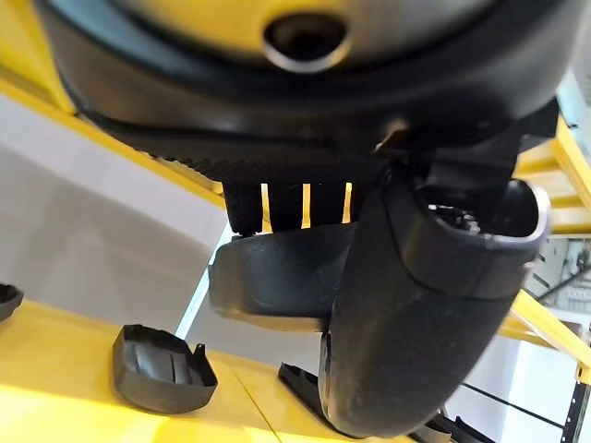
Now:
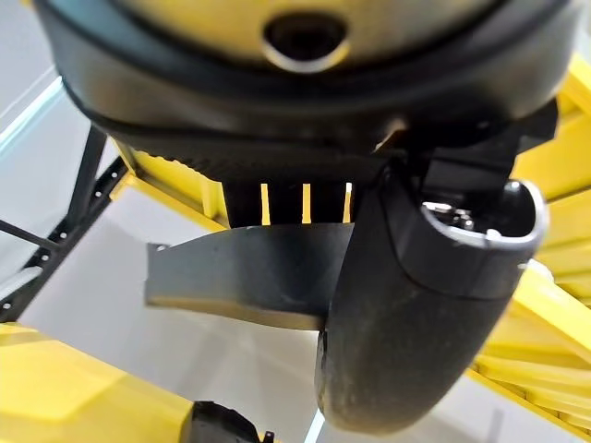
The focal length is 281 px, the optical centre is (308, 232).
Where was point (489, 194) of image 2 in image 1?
on the gripper
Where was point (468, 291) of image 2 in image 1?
on the gripper
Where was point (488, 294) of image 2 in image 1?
on the gripper
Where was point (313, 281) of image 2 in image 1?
moved
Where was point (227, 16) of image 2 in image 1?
on the gripper
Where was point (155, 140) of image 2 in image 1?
on the gripper
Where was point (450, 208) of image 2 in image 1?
moved
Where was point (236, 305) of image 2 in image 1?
moved
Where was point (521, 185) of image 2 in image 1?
on the gripper
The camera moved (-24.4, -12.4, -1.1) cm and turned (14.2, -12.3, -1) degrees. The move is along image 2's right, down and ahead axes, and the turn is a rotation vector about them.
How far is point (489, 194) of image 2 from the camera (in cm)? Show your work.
Match in image 1: it moves with the camera, so can't triangulate
Estimated depth: about 6.4 cm
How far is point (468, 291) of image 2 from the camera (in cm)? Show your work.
Match in image 1: it moves with the camera, so can't triangulate
Estimated depth: about 6.3 cm
